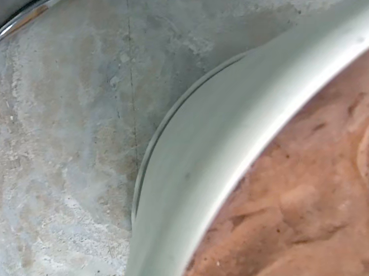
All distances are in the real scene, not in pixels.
As the crow flies, the spot at column 192, row 66 to the spot at column 350, row 269 is 15 cm.
As the crow flies, the spot at column 259, row 210 to the spot at column 310, row 223 is 2 cm.
As the crow flies, the spot at column 36, row 170 to the spot at column 239, row 46 is 16 cm.
Behind the spot at column 259, row 210, at a greater camera distance, sits the spot at column 239, row 46, by 11 cm.
The spot at column 350, row 269 appears at a camera distance of 12 cm.
The spot at column 289, row 261 sits 12 cm from the camera.
